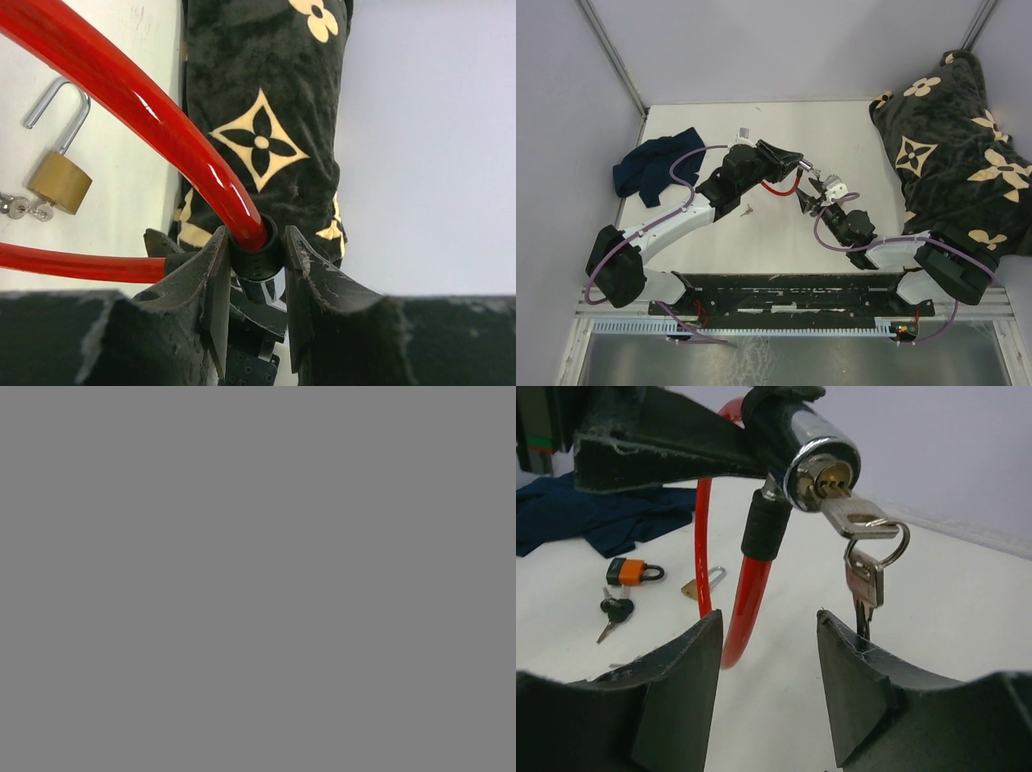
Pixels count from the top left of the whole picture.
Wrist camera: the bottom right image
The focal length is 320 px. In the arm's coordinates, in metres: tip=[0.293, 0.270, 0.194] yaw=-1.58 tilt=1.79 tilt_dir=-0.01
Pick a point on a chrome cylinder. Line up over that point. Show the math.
Chrome cylinder: at (822, 471)
Where the gripper would land: (770, 615)
Error right in the picture ≈ 0.013 m
Error up in the picture ≈ -0.018 m (measured in the arm's xy plane; from this camera angle, the point appears above the landing spot)
Picture right, in the arm's axes = (cos(yaw), sin(yaw)) = (cos(-1.58), sin(-1.58)) = (-0.009, -1.000)
Picture up, in the arm's axes = (-sin(yaw), cos(yaw)) = (1.000, -0.009)
Move = error right × picture right + error up × picture up = 0.013 × (-0.009, -1.000) + (-0.018) × (1.000, -0.009) = (-0.018, -0.013) m
Target = tip + move = (0.293, 0.270) + (-0.018, -0.013) = (0.275, 0.257) m
Distance to move = √((-0.018)² + (-0.013)²) = 0.022 m
Lined up already (within 0.02 m)? 0.022 ≥ 0.02, so no
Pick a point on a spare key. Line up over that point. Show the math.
Spare key: at (864, 583)
Where the gripper would land: (770, 615)
Error right in the picture ≈ 0.031 m
Error up in the picture ≈ -0.026 m (measured in the arm's xy plane; from this camera angle, the point appears above the landing spot)
Picture right, in the arm's axes = (cos(yaw), sin(yaw)) = (cos(-1.58), sin(-1.58)) = (-0.009, -1.000)
Picture up, in the arm's axes = (-sin(yaw), cos(yaw)) = (1.000, -0.009)
Move = error right × picture right + error up × picture up = 0.031 × (-0.009, -1.000) + (-0.026) × (1.000, -0.009) = (-0.026, -0.031) m
Target = tip + move = (0.293, 0.270) + (-0.026, -0.031) = (0.267, 0.239) m
Distance to move = √((-0.026)² + (-0.031)²) = 0.040 m
Lined up already (within 0.02 m)? 0.040 ≥ 0.02, so no
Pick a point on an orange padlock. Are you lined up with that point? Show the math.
Orange padlock: at (633, 571)
Where the gripper would land: (770, 615)
Error right in the picture ≈ -0.183 m
Error up in the picture ≈ 0.238 m
Picture right, in the arm's axes = (cos(yaw), sin(yaw)) = (cos(-1.58), sin(-1.58)) = (-0.009, -1.000)
Picture up, in the arm's axes = (-sin(yaw), cos(yaw)) = (1.000, -0.009)
Move = error right × picture right + error up × picture up = -0.183 × (-0.009, -1.000) + 0.238 × (1.000, -0.009) = (0.240, 0.181) m
Target = tip + move = (0.293, 0.270) + (0.240, 0.181) = (0.533, 0.451) m
Distance to move = √(0.240² + 0.181²) = 0.301 m
Lined up (within 0.02 m)? 0.301 ≥ 0.02, so no
